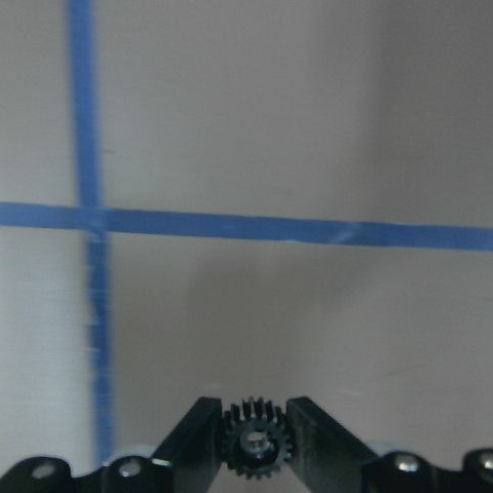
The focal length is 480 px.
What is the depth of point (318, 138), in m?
0.188
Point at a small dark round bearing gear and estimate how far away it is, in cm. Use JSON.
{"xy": [250, 441], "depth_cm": 12.4}
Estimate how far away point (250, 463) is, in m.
0.112
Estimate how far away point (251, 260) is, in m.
0.201
